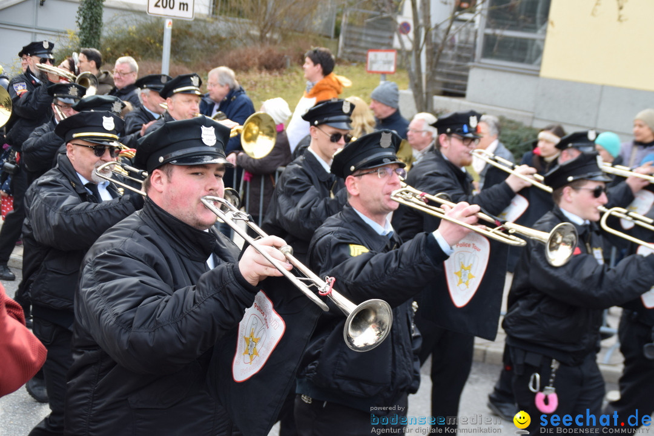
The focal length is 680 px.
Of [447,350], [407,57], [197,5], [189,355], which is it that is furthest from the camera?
[407,57]

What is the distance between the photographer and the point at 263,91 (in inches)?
683

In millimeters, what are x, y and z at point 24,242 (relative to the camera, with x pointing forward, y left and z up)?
(4465, 1980, -161)

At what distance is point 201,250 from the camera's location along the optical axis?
9.23ft

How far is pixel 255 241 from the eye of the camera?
2.38 m

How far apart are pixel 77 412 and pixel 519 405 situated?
9.59 ft

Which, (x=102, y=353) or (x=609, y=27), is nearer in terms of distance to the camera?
(x=102, y=353)

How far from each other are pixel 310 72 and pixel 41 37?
2.85 meters

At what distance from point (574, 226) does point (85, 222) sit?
9.86 feet

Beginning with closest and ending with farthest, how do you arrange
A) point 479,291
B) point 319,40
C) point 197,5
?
point 479,291 < point 197,5 < point 319,40

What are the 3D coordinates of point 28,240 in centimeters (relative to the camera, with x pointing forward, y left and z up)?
(435, 190, -14)

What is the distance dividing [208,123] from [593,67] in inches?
501

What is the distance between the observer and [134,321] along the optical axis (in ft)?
7.64

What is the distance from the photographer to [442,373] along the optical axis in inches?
199

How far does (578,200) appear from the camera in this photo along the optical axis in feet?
14.3

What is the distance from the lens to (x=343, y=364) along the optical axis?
10.8 feet

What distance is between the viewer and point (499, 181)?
260 inches

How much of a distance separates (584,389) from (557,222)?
1.06m

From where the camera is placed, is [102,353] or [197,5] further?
[197,5]

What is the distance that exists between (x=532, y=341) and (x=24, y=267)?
3276 millimetres

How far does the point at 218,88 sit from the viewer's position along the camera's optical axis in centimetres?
832

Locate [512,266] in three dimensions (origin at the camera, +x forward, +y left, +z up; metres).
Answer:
(7.63, -2.08, -0.55)

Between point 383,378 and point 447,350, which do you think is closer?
point 383,378
